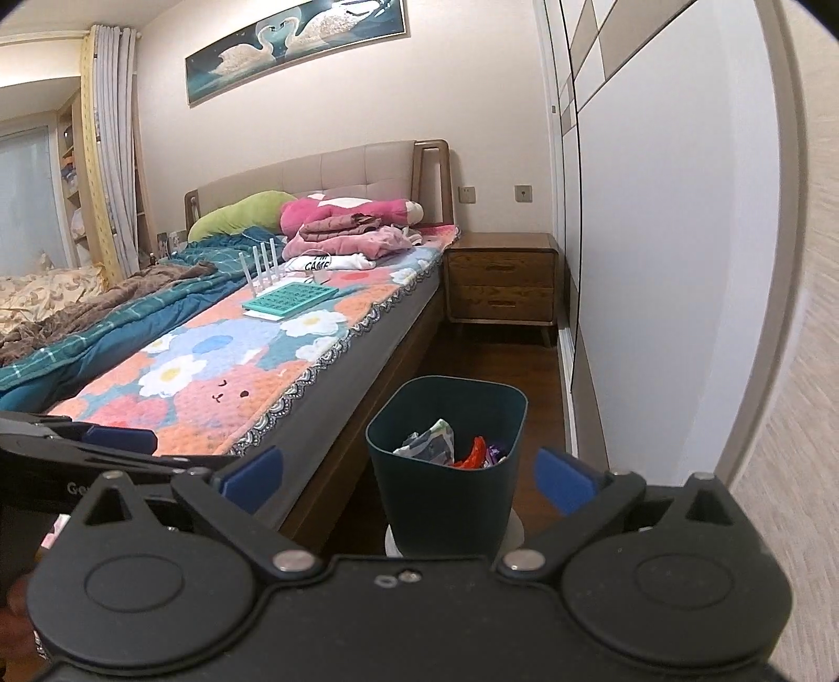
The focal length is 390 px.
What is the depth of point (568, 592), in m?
0.047
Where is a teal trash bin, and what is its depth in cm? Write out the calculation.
Position in the image: (441, 510)
Edge pixels: (372, 459), (516, 478)
Size in pixels = √((516 − 372)² + (478 − 459)²) = 145 px
Real size ≈ 20.2 cm
Distance from the camera = focal length × real size ÷ size in pixels = 390 × 20.2 ÷ 145 = 54.3 cm
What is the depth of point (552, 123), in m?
1.496
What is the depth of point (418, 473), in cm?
50.1
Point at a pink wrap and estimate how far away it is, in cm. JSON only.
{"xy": [386, 240], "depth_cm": 132.3}
